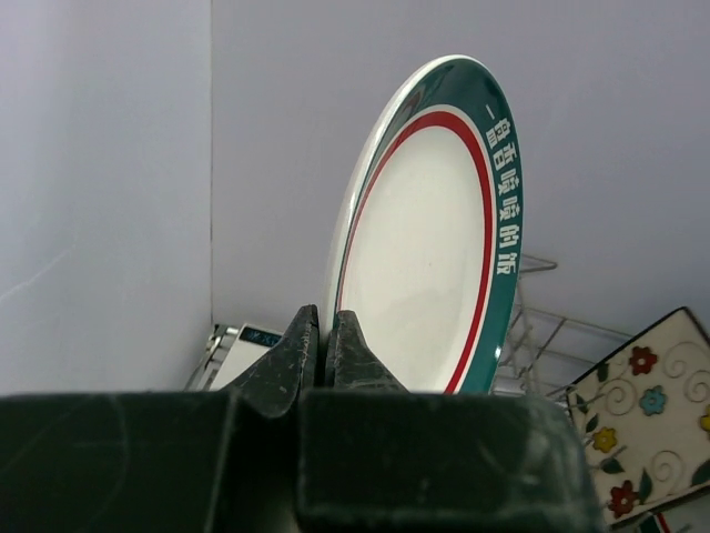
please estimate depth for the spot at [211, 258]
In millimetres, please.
634mm.
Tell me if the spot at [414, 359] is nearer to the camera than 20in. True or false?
true
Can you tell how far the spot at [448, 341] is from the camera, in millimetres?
The depth is 257mm.
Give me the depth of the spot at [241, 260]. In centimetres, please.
Estimated at 64cm.
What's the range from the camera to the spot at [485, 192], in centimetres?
About 25cm from the camera.
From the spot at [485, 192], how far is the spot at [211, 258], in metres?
The distance is about 0.48m.
